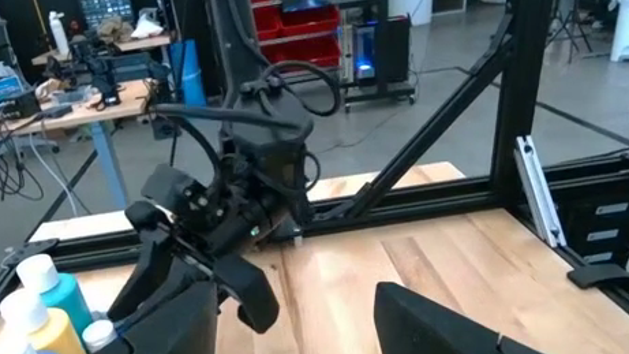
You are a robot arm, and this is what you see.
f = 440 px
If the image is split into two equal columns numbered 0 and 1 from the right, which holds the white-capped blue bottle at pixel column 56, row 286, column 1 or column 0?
column 1

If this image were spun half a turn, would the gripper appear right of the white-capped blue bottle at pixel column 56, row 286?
no

